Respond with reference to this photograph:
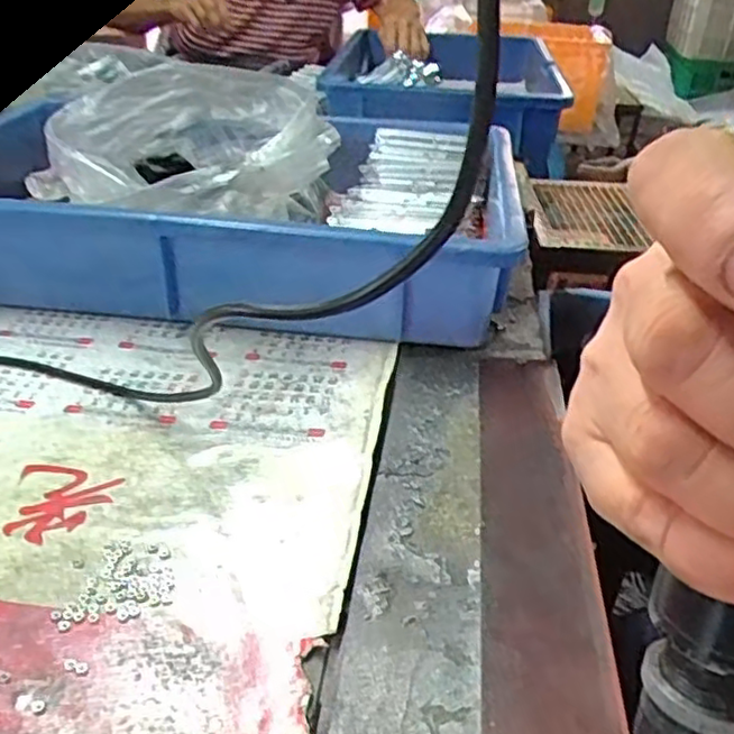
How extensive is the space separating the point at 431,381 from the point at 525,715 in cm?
21.8

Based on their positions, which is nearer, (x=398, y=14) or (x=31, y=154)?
(x=31, y=154)

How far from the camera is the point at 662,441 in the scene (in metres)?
0.15

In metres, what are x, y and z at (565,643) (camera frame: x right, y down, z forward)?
(0.075, 0.105, 0.288)

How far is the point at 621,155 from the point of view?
268.8 cm

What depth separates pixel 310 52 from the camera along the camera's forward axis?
155.4cm

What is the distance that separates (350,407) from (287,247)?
0.344 feet

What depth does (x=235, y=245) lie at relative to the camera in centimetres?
45.1

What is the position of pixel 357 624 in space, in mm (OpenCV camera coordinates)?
(-4, 102, 299)

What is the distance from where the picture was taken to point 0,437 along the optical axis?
15.39 inches

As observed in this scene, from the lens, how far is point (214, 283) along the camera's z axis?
478 millimetres

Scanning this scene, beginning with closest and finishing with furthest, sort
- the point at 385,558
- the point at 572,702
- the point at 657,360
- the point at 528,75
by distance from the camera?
1. the point at 657,360
2. the point at 572,702
3. the point at 385,558
4. the point at 528,75

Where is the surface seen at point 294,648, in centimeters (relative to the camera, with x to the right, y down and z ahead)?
(-2.7, 10.6, 28.5)

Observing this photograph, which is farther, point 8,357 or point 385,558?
point 8,357

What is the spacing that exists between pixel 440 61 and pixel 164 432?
35.61 inches

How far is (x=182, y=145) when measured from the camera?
0.61m

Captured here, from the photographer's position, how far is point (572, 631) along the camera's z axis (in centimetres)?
29.2

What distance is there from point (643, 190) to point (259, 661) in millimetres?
216

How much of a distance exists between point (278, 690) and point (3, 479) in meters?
0.18

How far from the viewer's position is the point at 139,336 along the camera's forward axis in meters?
0.48

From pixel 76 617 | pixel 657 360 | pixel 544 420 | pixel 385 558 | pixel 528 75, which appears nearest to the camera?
pixel 657 360

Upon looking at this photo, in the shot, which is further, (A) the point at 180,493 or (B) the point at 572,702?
(A) the point at 180,493

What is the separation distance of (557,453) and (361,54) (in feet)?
2.90
